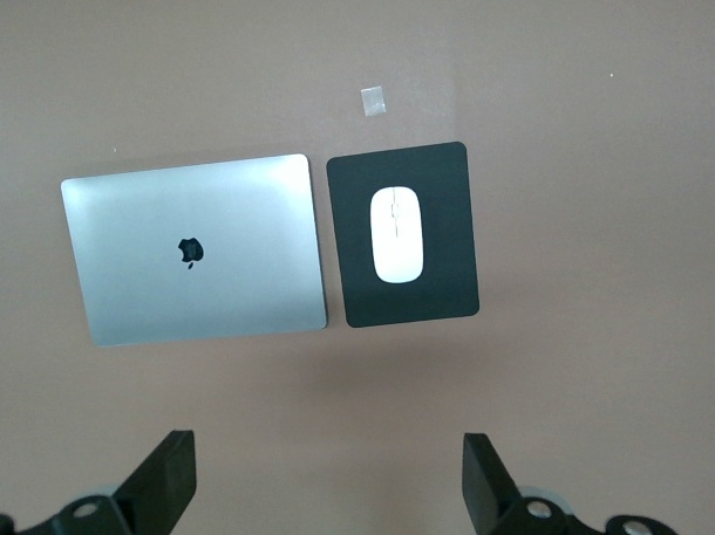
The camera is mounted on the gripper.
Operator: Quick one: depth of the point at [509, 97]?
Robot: 512 mm
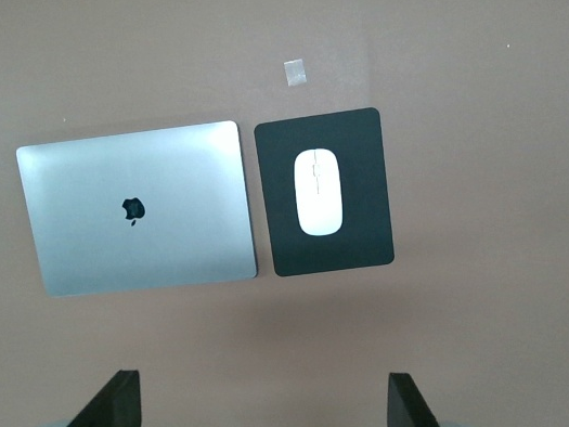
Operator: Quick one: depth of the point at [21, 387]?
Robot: 636 mm
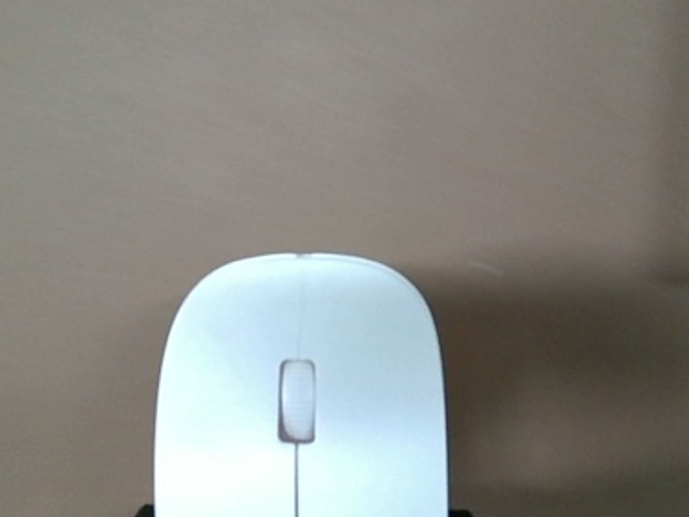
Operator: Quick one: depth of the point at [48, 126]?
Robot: 183 mm
